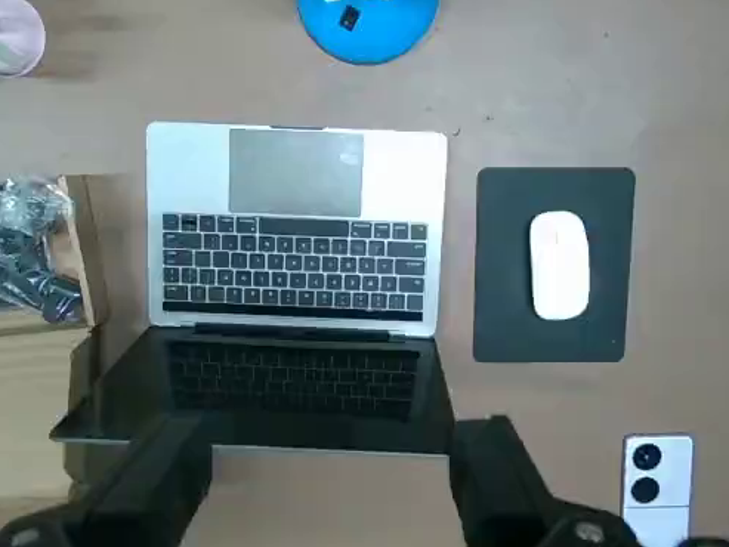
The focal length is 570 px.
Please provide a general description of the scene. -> An open laptop lies on a brownish surface, with a mouse on a dark mat to its right and a pale phone at the lower right. An open cardboard box holding plastic-wrapped items is at the left, and part of a round blue object is visible at the top. Dark gripper parts extend into the bottom of the view.
How far is the phone located at column 657, row 481 from me, looking through this camera, in meters? Reply in plain English. -> The phone located at column 657, row 481 sits 0.641 meters from the camera.
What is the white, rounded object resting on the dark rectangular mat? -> It is a computer mouse.
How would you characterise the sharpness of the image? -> The image is somewhat soft and lacks fine detail.
Depth estimate for the open laptop located at column 297, row 259, please. I need it in meters. Reply in plain English. -> In this image, the depth of the open laptop located at column 297, row 259 is roughly 0.597 meters.
How far does the camera sit from point column 200, row 252, in meters? Reply in plain English. -> Point column 200, row 252 appears at a camera distance of 0.597 meters.
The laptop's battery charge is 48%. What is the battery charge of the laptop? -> 48%
which one is more distant point column 203, row 56 or point column 454, row 531
Reply in plain English. -> Between point column 203, row 56 and point column 454, row 531, the one lying at greater depth is point column 454, row 531.
